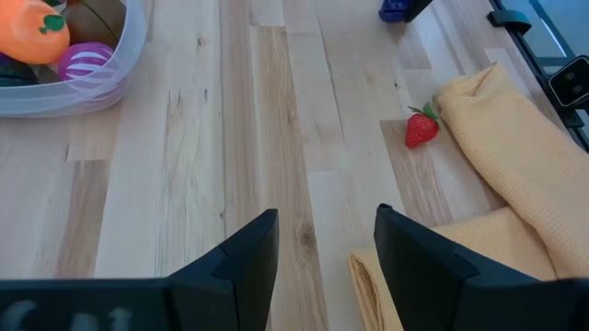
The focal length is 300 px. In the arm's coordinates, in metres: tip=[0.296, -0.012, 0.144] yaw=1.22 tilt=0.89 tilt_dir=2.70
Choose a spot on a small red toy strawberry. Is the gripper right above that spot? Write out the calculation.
Small red toy strawberry: pixel (421, 123)
Going straight down, the gripper lands at: (289, 286)
Offset right in the image ≈ 0.127 m
Offset up in the image ≈ 0.149 m
Image right, in the arm's axes = (cos(yaw), sin(yaw)) = (cos(1.22), sin(1.22)) = (0.344, 0.939)
Image up, in the arm's axes = (-sin(yaw), cos(yaw)) = (-0.939, 0.344)
Move = offset right * image right + offset up * image up = 0.127 * (0.344, 0.939) + 0.149 * (-0.939, 0.344) = (-0.096, 0.171) m
New position = tip + move = (0.296, -0.012) + (-0.096, 0.171) = (0.200, 0.159) m
Distance to move = sqrt((-0.096)^2 + 0.171^2) = 0.196 m
Lined up (within 0.02 m)? 0.196 >= 0.02, so no
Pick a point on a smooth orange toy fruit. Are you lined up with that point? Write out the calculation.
Smooth orange toy fruit: pixel (33, 28)
Going straight down, the gripper lands at: (289, 286)
Offset right in the image ≈ -0.213 m
Offset up in the image ≈ 0.174 m
Image right, in the arm's axes = (cos(yaw), sin(yaw)) = (cos(1.22), sin(1.22)) = (0.344, 0.939)
Image up, in the arm's axes = (-sin(yaw), cos(yaw)) = (-0.939, 0.344)
Move = offset right * image right + offset up * image up = -0.213 * (0.344, 0.939) + 0.174 * (-0.939, 0.344) = (-0.237, -0.140) m
New position = tip + move = (0.296, -0.012) + (-0.237, -0.140) = (0.059, -0.152) m
Distance to move = sqrt((-0.237)^2 + (-0.140)^2) = 0.275 m
Lined up (within 0.02 m)? 0.275 >= 0.02, so no
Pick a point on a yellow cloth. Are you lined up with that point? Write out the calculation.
Yellow cloth: pixel (528, 160)
Going straight down, the gripper lands at: (289, 286)
Offset right in the image ≈ 0.238 m
Offset up in the image ≈ 0.120 m
Image right, in the arm's axes = (cos(yaw), sin(yaw)) = (cos(1.22), sin(1.22)) = (0.344, 0.939)
Image up, in the arm's axes = (-sin(yaw), cos(yaw)) = (-0.939, 0.344)
Move = offset right * image right + offset up * image up = 0.238 * (0.344, 0.939) + 0.120 * (-0.939, 0.344) = (-0.031, 0.265) m
New position = tip + move = (0.296, -0.012) + (-0.031, 0.265) = (0.265, 0.253) m
Distance to move = sqrt((-0.031)^2 + 0.265^2) = 0.267 m
Lined up (within 0.02 m)? 0.267 >= 0.02, so no
